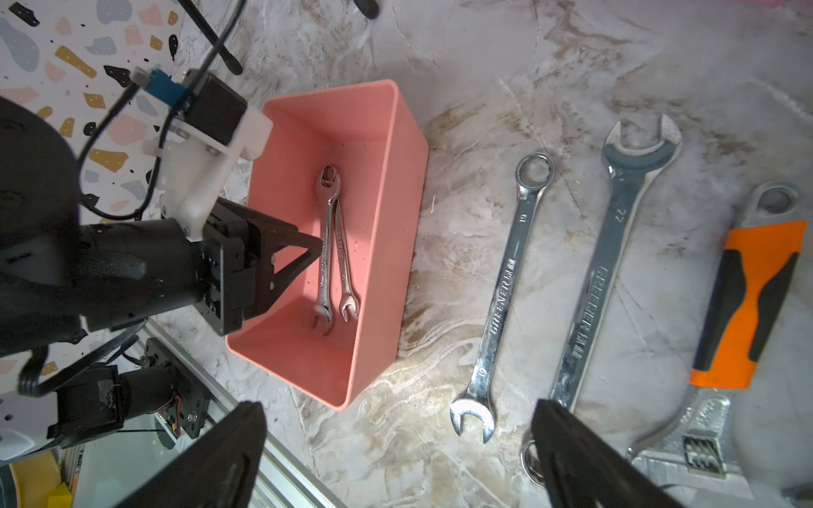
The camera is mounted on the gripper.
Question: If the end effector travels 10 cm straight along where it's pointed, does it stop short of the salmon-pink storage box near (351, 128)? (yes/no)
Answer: yes

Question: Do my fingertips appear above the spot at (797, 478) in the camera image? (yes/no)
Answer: yes

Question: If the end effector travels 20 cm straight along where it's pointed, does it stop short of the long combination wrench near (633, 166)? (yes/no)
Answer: no

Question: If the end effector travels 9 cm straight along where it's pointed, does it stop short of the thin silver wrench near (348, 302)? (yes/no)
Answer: yes

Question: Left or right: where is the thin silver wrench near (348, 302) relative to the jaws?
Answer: left

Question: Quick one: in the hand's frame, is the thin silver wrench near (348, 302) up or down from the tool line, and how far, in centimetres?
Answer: 9.5 down

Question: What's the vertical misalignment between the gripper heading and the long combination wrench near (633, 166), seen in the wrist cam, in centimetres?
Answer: 4.9 up

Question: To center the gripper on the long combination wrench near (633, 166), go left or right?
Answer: right

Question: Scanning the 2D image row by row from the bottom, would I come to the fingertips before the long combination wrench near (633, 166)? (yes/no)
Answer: yes

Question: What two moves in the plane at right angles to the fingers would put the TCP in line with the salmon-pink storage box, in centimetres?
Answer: 5.3 to the left / 6.4 up

